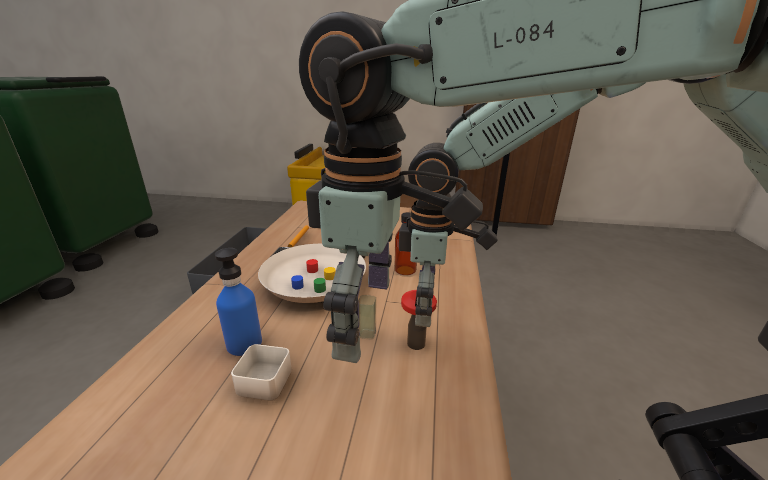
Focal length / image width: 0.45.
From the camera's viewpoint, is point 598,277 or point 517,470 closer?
point 517,470

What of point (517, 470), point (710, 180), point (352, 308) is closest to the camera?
point (352, 308)

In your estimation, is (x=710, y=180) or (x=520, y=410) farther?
(x=710, y=180)

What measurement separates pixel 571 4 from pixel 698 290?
2.86m

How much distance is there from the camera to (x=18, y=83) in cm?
195.6

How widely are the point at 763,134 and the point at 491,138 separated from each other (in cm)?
29.6

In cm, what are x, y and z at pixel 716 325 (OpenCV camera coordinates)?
(182.0, 46.8, 196.2)

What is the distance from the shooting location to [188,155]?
142.46 inches

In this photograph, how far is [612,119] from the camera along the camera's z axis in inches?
114.12

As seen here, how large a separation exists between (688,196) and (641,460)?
2.71 meters

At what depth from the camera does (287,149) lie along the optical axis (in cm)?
343.0

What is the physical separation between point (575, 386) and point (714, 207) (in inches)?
104.14

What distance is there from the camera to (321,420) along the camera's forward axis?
0.55 m

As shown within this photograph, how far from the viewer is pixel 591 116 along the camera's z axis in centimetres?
291.3

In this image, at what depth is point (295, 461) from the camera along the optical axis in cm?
49.4

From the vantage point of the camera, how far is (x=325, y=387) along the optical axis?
1.998 feet

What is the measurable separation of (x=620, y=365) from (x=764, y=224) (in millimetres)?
2330

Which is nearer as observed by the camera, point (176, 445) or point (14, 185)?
point (176, 445)

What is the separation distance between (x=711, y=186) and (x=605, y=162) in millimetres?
883

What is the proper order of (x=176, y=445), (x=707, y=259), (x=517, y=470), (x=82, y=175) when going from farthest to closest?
(x=707, y=259) → (x=82, y=175) → (x=517, y=470) → (x=176, y=445)

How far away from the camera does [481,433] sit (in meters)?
0.54

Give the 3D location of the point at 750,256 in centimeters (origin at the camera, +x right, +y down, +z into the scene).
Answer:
(276.4, 12.4, 270.4)

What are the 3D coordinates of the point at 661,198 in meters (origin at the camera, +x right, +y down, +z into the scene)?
(2.398, -0.359, 3.097)
